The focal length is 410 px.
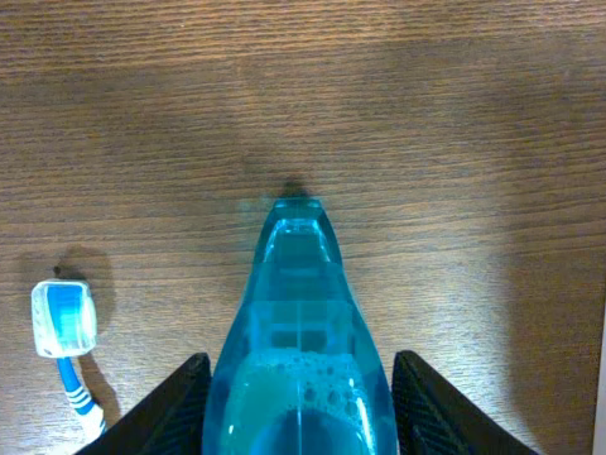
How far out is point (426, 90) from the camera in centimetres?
18.7

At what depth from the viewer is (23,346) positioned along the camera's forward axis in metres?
0.21

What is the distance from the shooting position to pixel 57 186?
196 mm

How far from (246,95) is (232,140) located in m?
0.02

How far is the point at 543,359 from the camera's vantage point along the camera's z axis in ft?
0.72

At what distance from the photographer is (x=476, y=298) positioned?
210 millimetres

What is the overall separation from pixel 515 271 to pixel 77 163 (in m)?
0.22

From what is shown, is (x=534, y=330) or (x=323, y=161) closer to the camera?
(x=323, y=161)

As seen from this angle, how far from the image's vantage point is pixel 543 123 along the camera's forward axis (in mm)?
190

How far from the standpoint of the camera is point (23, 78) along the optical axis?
186mm

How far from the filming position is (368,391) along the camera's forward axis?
0.07 meters

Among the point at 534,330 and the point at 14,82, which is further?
the point at 534,330

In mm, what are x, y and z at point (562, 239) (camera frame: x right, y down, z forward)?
(131, 6, 204)

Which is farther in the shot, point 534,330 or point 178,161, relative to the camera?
point 534,330

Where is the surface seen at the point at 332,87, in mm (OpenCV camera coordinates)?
(14, -64, 187)

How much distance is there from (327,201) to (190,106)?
0.255ft

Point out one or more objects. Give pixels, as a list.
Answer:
- mouthwash (297,285)

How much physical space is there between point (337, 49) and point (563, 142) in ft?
0.38
